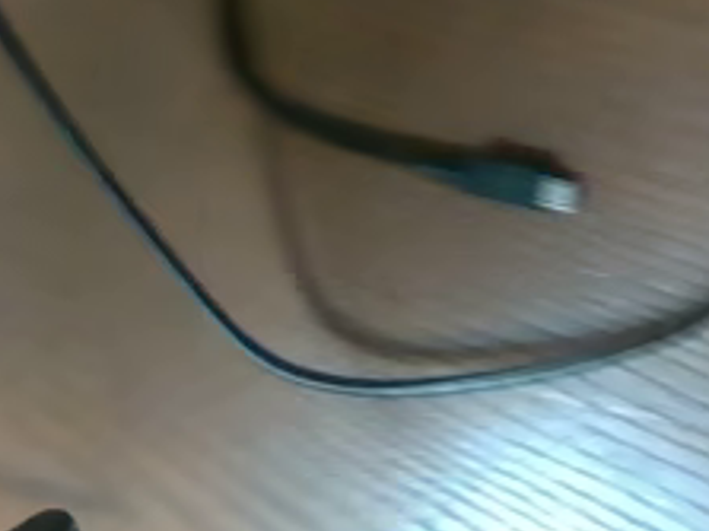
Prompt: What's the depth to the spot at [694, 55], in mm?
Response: 219 mm

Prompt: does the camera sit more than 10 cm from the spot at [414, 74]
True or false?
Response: True

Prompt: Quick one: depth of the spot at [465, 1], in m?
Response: 0.249 m

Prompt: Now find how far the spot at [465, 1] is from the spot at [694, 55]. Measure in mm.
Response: 59 mm

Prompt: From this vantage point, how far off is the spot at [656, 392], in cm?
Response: 22.7 cm

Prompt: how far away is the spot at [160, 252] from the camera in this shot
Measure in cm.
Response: 30.3 cm

